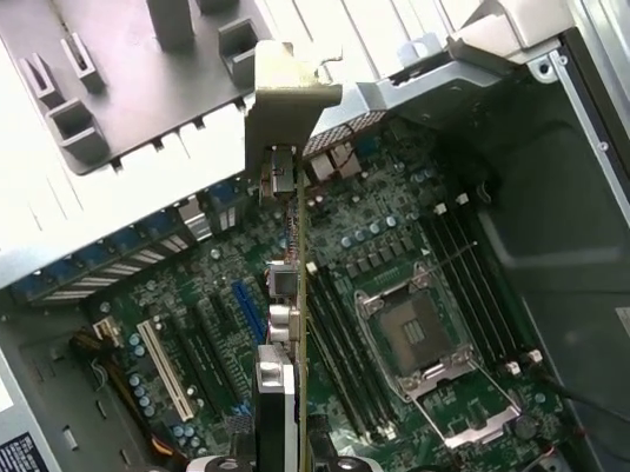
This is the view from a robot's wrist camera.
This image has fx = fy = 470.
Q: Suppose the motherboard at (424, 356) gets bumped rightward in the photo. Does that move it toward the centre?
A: no
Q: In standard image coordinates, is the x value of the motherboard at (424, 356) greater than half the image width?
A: yes
